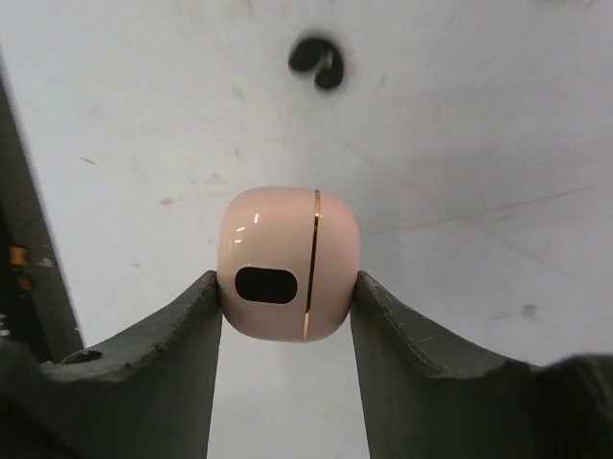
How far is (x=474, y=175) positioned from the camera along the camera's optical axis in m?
0.219

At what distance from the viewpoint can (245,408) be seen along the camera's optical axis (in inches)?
9.31

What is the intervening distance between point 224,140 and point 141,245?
66 millimetres

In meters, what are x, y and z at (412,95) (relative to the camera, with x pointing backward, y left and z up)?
(-0.202, -0.051, 0.065)

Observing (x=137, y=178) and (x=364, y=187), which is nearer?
(x=137, y=178)

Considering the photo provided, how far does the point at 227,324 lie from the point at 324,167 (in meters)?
0.098

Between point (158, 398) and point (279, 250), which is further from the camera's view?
point (279, 250)

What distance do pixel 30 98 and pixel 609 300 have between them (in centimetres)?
33.2

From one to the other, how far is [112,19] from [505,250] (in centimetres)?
22.8

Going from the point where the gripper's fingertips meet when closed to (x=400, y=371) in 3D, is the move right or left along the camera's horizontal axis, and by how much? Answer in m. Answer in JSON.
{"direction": "right", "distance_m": 0.025}

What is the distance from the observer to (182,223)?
7.89 inches

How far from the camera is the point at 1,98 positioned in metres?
0.175

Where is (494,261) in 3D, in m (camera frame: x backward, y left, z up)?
(-0.236, -0.106, -0.018)

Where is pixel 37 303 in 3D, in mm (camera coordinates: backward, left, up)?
(-208, 141, -39)

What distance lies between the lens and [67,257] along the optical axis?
195 millimetres

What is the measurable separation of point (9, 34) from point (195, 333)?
0.526ft

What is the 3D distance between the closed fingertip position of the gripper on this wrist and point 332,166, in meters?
0.077

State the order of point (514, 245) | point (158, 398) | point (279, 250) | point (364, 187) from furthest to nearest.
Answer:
point (514, 245) → point (364, 187) → point (279, 250) → point (158, 398)

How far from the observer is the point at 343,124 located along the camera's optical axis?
20.0 cm

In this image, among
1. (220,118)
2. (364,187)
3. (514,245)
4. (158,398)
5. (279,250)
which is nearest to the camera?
(158,398)

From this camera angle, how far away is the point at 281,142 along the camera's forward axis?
19.8cm

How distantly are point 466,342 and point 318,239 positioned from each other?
0.166 feet

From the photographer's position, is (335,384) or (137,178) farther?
(335,384)

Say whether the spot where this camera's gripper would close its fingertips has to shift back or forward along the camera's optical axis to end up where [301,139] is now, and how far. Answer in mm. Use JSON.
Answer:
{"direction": "forward", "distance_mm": 50}

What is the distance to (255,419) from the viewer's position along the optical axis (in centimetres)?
23.9

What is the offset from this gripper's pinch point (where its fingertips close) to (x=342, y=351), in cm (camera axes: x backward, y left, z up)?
(-8.7, -2.8, -5.2)

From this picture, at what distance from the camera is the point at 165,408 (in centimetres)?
7.5
